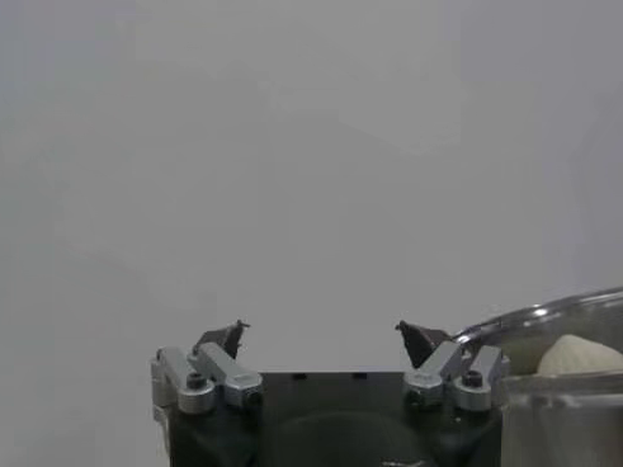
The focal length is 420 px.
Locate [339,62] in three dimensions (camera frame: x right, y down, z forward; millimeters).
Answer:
(44, -274, 678)

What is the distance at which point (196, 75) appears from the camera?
63.6cm

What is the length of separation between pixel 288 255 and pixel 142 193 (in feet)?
0.767

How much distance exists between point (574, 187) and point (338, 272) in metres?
0.446

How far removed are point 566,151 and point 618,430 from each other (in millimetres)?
651

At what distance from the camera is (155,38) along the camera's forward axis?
631mm

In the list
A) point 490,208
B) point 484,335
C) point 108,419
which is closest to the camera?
point 484,335

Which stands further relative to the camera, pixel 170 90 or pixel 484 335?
pixel 170 90

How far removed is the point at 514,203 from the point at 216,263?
1.644ft

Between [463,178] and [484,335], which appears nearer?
[484,335]

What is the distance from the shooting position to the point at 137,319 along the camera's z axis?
59.1 centimetres

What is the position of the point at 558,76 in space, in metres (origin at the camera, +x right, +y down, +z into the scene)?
(0.434, -0.275, 0.748)

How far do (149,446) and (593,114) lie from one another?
0.905 metres

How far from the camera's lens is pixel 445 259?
68.1cm

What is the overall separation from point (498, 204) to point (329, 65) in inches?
14.21

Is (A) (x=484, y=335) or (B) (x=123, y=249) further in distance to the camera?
(B) (x=123, y=249)

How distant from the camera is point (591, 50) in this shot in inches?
30.06

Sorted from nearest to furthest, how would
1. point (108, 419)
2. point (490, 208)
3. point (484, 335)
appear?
point (484, 335) < point (108, 419) < point (490, 208)

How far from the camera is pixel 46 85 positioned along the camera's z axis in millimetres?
598

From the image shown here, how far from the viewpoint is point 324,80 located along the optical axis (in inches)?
26.39

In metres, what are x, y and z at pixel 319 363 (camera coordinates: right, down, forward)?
(0.011, 0.195, 0.626)

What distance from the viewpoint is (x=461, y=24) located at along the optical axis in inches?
28.41

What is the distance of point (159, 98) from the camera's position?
0.623 m
